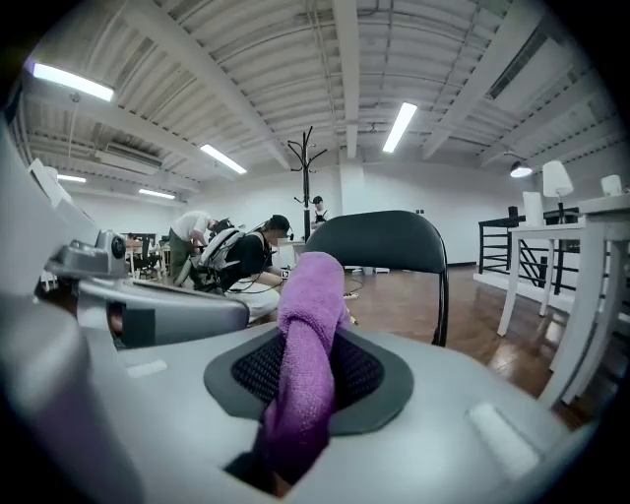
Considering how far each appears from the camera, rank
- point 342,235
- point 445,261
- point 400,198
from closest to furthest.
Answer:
point 445,261 < point 342,235 < point 400,198

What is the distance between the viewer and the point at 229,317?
0.083 metres

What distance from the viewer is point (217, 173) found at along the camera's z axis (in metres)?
3.651

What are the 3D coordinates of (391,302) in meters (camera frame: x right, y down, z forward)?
(0.880, 0.604, 1.489)

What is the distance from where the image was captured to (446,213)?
2709 mm

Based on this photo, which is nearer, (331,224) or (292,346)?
(292,346)

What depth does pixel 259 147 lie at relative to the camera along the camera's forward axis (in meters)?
2.796

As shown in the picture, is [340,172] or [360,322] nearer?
[360,322]

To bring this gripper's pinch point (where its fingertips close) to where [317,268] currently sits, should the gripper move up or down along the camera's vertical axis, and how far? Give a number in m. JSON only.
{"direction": "up", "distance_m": 0.039}

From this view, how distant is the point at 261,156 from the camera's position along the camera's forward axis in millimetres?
3154

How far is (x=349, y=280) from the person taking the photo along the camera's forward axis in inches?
100.94

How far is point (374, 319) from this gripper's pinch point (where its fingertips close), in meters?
1.343

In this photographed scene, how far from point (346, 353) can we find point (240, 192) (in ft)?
14.645

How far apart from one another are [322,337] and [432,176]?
13.829ft

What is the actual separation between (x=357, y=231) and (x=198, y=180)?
5485mm

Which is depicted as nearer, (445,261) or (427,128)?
(445,261)

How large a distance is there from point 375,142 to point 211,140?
351.4 centimetres

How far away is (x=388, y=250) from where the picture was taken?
0.375m

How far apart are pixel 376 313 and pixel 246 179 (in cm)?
421.1

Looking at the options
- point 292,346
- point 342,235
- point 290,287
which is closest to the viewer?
point 292,346

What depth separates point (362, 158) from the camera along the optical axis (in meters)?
3.086

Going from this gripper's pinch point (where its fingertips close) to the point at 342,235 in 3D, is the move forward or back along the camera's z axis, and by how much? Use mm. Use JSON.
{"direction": "forward", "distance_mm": 367}

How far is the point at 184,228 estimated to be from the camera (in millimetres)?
1664

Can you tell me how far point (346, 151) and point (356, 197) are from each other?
45.30 inches

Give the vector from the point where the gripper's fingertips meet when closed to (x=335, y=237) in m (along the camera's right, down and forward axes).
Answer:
(0.082, -0.089, 0.378)

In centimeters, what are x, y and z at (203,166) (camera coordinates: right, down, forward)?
(-292.2, -219.6, 316.2)

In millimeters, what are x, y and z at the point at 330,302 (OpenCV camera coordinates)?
(12, 36, 94)
